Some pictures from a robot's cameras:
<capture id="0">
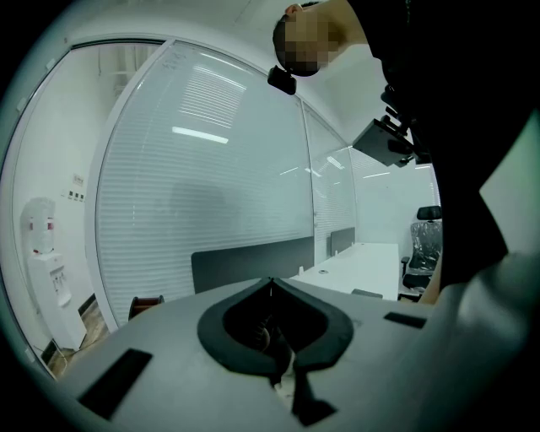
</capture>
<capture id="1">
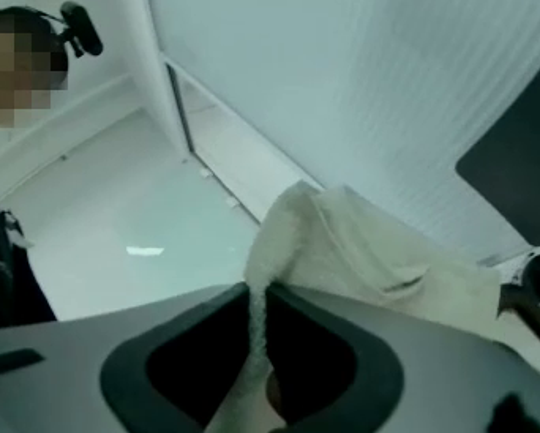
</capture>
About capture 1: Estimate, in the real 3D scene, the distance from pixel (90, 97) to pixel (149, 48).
Around 135.5 centimeters

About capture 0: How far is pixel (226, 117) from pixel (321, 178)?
Around 88.4 centimeters

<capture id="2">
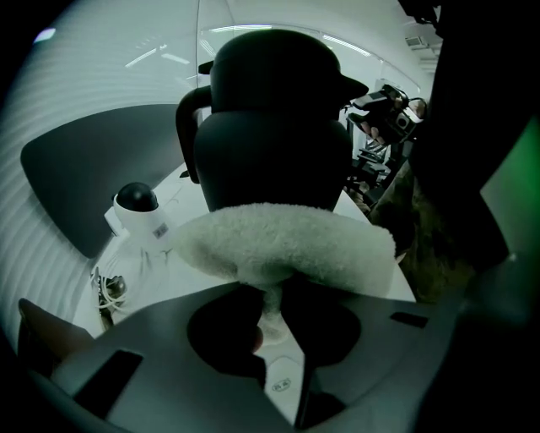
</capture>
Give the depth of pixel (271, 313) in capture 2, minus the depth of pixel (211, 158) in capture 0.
-42.4 centimeters

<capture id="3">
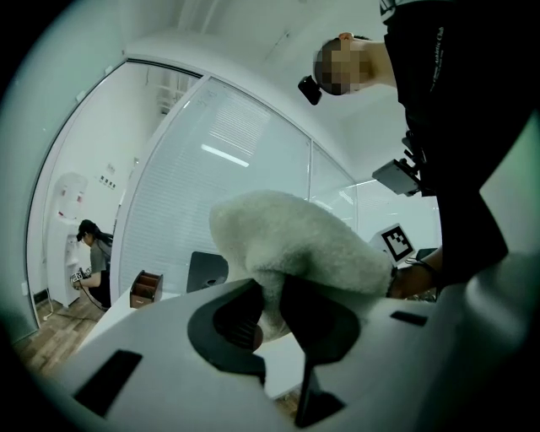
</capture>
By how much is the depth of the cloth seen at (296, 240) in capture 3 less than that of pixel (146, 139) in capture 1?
196.2 centimeters

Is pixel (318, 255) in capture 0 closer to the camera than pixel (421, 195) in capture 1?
No

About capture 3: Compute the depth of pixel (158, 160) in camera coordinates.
Around 52.9 centimeters

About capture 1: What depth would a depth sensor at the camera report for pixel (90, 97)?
Around 184.1 centimeters

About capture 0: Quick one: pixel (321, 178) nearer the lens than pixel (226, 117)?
No

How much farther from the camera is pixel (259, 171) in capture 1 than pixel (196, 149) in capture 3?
112.8 centimeters

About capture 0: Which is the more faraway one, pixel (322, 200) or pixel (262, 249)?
Pixel (322, 200)

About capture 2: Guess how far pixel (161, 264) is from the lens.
Around 16.1 centimeters

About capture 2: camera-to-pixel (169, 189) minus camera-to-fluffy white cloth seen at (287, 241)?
Around 22.9 centimeters

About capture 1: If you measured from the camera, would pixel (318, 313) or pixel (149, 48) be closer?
Pixel (318, 313)

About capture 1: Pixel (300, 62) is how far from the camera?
Around 50.6 centimeters

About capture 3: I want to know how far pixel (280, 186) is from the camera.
Around 98.6 centimeters

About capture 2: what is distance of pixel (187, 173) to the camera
Around 38.3 centimeters

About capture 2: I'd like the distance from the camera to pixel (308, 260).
Around 8.3 centimeters

